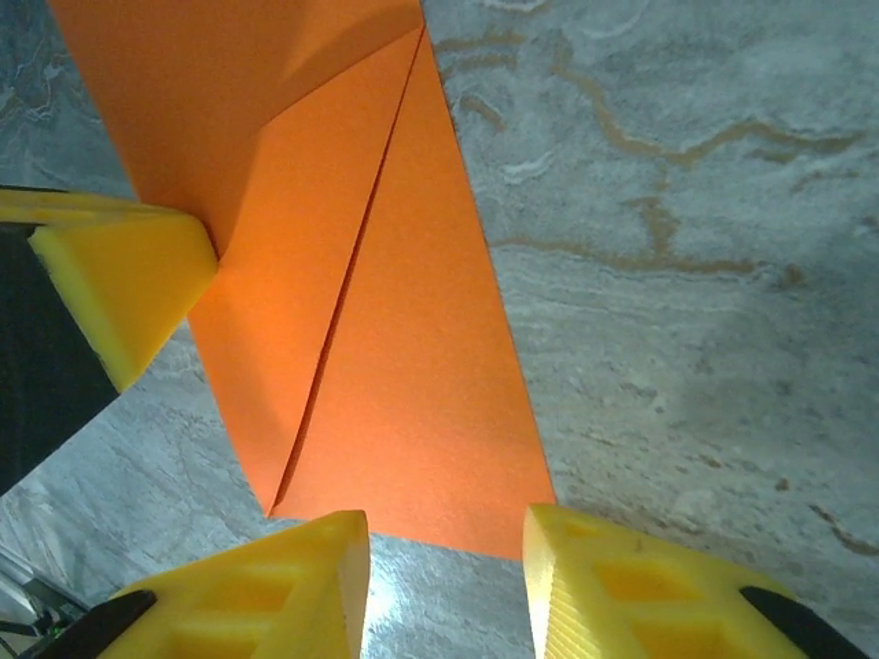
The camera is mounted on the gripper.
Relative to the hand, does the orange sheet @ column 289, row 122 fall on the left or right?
Left, as far as I can tell.
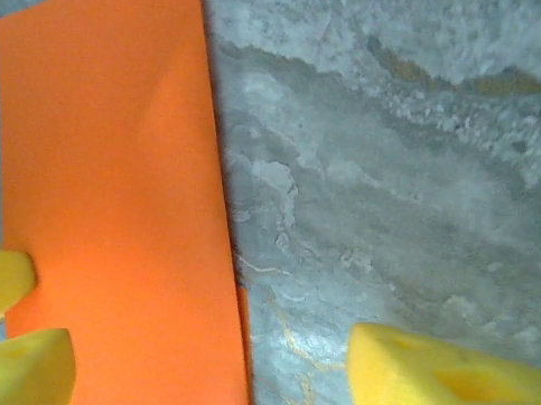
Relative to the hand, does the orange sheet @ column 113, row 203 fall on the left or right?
Left, as far as I can tell.
